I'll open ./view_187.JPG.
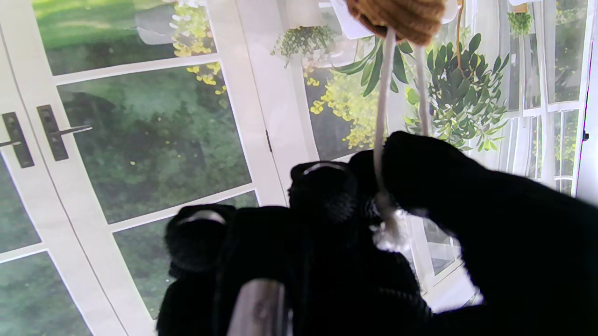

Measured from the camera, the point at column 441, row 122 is 586 mm away.
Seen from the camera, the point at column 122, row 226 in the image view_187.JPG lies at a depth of 376 mm.
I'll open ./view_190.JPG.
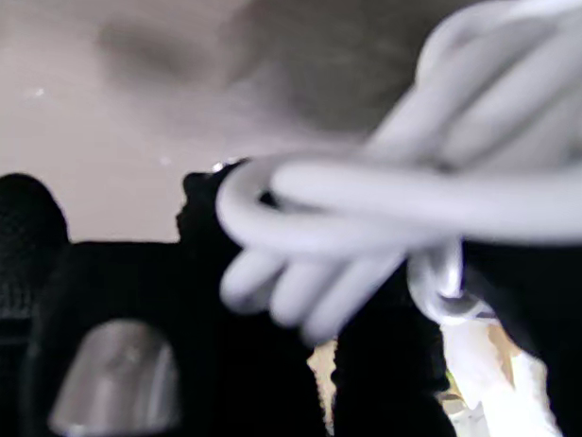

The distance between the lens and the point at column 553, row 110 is 69 mm.
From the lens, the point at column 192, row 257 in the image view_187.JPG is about 78 mm away.
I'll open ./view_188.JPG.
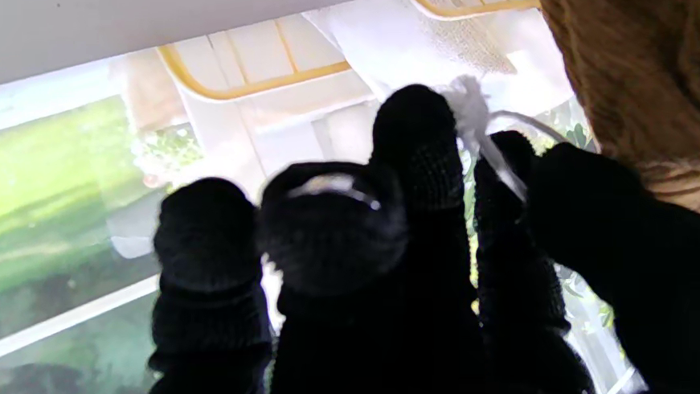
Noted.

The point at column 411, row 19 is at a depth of 505 mm.
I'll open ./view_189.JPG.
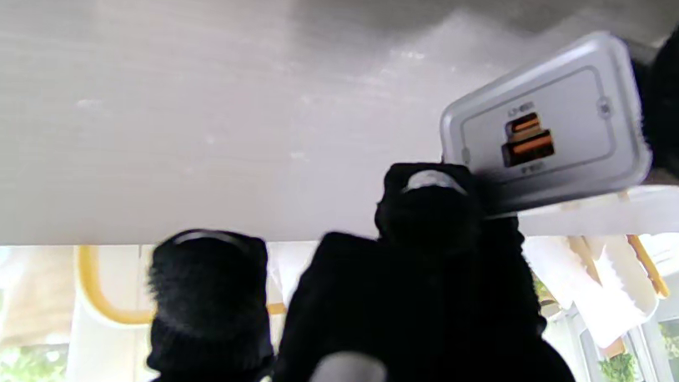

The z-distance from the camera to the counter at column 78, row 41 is 122 mm.
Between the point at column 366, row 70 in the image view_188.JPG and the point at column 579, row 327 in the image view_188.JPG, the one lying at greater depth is the point at column 579, row 327 in the image view_188.JPG.
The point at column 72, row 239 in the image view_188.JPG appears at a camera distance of 408 mm.
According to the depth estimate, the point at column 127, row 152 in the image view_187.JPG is 362 mm from the camera.
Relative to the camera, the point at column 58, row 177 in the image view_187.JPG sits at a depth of 343 mm.
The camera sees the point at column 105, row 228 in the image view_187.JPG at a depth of 370 mm.
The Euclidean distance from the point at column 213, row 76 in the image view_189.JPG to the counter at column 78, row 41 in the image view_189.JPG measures 36 mm.
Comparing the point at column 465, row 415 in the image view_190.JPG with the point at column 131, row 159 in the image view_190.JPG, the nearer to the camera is the point at column 131, row 159 in the image view_190.JPG.
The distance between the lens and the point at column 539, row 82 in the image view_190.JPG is 69 mm.
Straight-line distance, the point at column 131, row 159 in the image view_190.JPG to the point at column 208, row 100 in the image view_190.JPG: 50 mm.
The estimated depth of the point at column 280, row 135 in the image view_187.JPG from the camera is 445 mm.
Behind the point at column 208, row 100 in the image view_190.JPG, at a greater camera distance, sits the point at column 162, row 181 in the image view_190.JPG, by 58 mm.
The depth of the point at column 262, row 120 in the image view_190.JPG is 120 mm.
